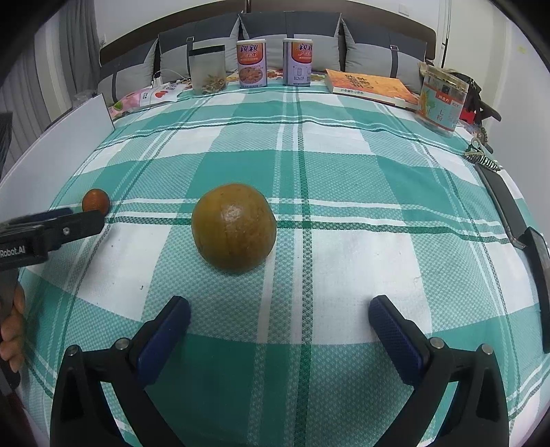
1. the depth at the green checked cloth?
That's 15.4 centimeters.
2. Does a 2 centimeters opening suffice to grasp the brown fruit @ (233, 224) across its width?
nope
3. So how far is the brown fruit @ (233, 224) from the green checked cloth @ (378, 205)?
It's about 11.7 centimeters.
